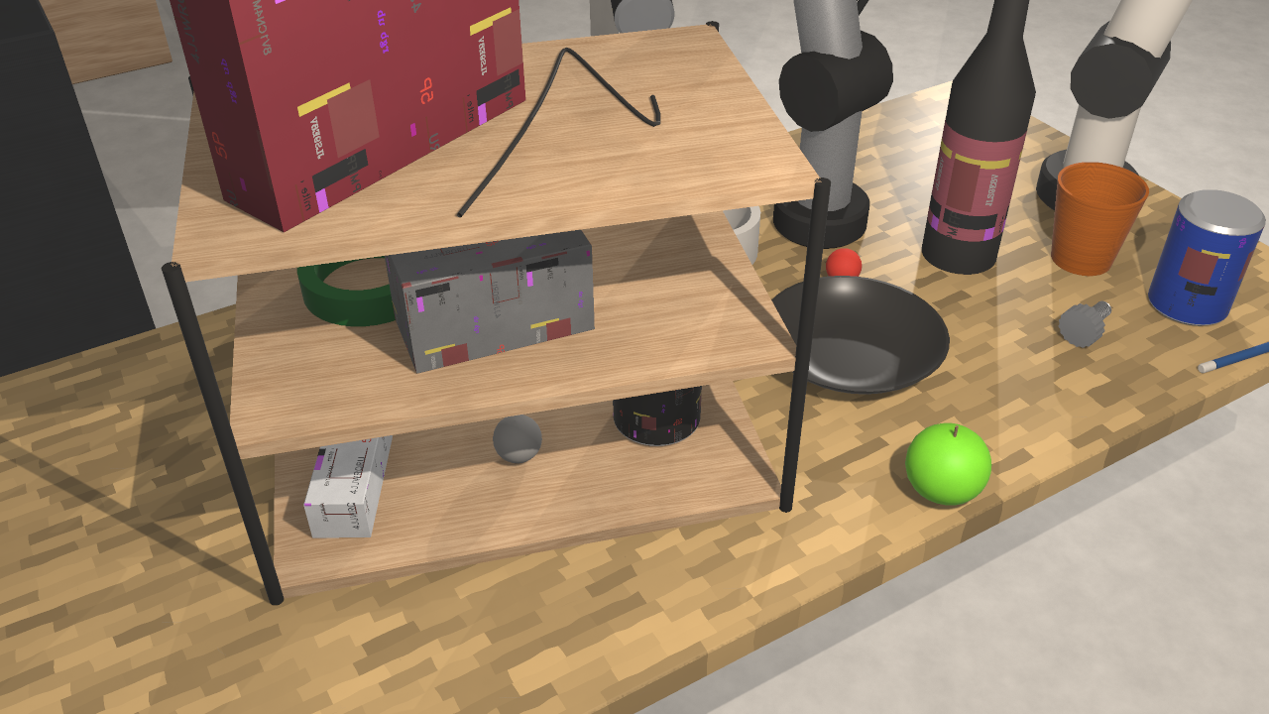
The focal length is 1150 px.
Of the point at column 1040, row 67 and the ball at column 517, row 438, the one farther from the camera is the point at column 1040, row 67.
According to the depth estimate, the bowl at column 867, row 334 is 108.1 centimetres from the camera.
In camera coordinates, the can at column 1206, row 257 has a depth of 104.5 centimetres.
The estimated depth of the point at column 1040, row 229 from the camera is 122.4 centimetres.
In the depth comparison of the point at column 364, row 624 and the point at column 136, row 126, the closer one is the point at column 364, row 624.
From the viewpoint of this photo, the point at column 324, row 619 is 83.5 centimetres away.
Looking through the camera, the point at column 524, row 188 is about 72.2 centimetres away.
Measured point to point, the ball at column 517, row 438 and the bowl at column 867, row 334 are 36.4 centimetres apart.
